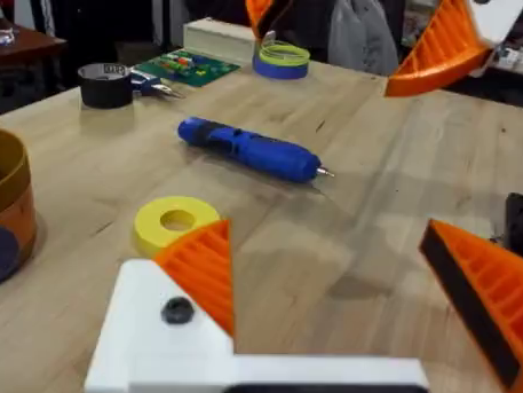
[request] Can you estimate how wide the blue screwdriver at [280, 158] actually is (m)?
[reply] 0.043 metres
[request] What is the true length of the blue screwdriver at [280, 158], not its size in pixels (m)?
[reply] 0.221 metres
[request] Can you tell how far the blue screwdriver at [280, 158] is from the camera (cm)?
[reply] 51.7 centimetres
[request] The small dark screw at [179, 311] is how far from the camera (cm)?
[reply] 12.3 centimetres
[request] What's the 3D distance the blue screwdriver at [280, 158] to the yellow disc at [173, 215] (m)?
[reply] 0.158 metres
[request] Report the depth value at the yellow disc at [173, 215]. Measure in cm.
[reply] 44.9 centimetres
